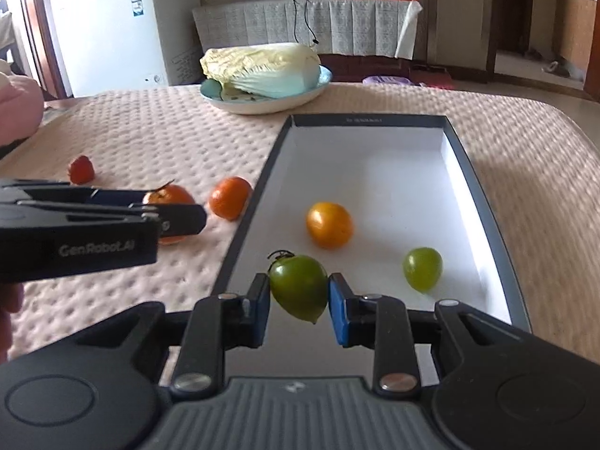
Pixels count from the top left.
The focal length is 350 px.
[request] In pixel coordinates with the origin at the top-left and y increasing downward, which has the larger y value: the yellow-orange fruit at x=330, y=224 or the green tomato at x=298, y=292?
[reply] the green tomato
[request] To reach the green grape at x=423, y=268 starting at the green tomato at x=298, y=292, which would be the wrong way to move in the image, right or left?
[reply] left
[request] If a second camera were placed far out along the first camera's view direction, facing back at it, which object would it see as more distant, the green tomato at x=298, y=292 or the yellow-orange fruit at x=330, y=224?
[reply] the green tomato
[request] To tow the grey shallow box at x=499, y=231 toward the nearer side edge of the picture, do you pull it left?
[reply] no
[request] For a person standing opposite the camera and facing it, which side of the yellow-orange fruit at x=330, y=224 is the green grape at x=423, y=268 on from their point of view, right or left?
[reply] left
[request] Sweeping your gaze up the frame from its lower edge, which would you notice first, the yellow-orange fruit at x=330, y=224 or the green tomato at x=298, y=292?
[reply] the green tomato
